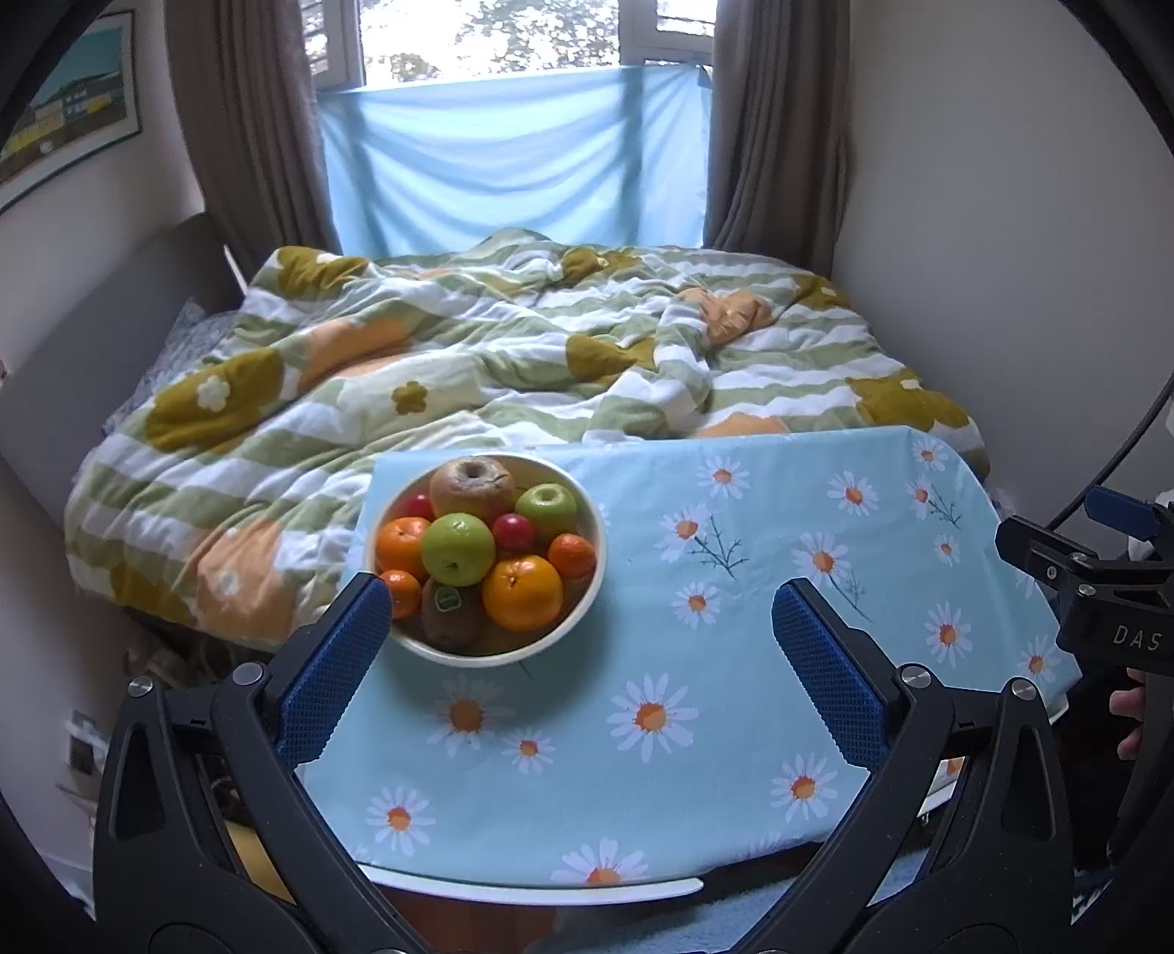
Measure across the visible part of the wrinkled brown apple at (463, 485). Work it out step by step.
Real size ≈ 7.1 cm
Edge pixels: (430, 480), (516, 495)
Size in the image = √((516 - 430)² + (495 - 480)²) = 87 px
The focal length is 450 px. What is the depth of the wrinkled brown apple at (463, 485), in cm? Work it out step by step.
Depth = focal length · real size / size in the image = 450 · 7.1 / 87 = 36.7 cm
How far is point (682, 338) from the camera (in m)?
0.836
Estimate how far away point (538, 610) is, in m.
0.295
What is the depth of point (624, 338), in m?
0.923
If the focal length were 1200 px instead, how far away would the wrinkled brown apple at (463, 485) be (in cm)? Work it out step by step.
Depth = focal length · real size / size in the image = 1200 · 7.1 / 87 = 97.9 cm
